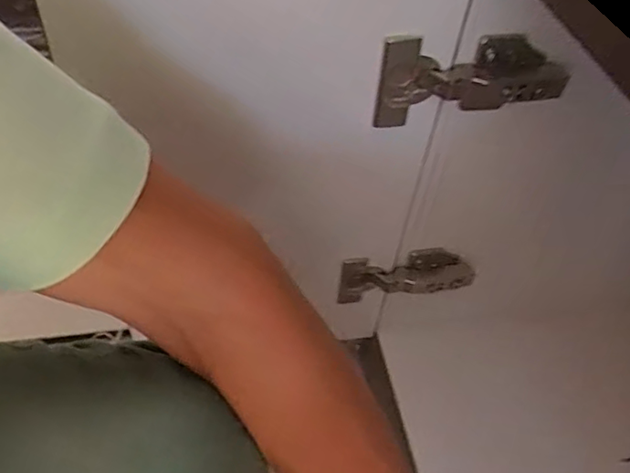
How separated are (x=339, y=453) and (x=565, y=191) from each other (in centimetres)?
39.1

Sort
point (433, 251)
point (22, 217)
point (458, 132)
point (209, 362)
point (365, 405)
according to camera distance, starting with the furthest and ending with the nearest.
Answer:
1. point (433, 251)
2. point (458, 132)
3. point (365, 405)
4. point (209, 362)
5. point (22, 217)

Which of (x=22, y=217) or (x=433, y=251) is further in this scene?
(x=433, y=251)

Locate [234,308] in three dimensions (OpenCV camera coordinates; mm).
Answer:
(-32, 28, 228)

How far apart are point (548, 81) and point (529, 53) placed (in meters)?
0.026

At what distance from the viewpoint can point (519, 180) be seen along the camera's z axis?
52.8 cm

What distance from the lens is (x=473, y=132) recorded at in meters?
0.444

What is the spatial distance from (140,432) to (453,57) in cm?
29.4

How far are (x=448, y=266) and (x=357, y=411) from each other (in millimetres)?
286

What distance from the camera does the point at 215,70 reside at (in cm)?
41.8

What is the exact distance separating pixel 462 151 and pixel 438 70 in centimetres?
11.5

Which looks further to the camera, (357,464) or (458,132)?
(458,132)

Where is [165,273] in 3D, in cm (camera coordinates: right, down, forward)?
(-5.7, 1.4, 22.2)

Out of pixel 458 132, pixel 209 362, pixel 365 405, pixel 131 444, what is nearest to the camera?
pixel 131 444

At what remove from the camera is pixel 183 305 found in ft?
0.737

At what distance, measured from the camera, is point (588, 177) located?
524 millimetres

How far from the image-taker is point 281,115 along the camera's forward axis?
44.2cm

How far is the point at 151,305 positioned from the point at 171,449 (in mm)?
55

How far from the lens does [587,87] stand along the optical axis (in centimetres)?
39.9

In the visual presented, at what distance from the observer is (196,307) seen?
0.225 meters

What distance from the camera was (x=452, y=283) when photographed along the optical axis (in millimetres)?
532

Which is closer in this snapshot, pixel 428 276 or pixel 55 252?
pixel 55 252

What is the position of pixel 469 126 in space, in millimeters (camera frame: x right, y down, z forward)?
(116, -82, 433)
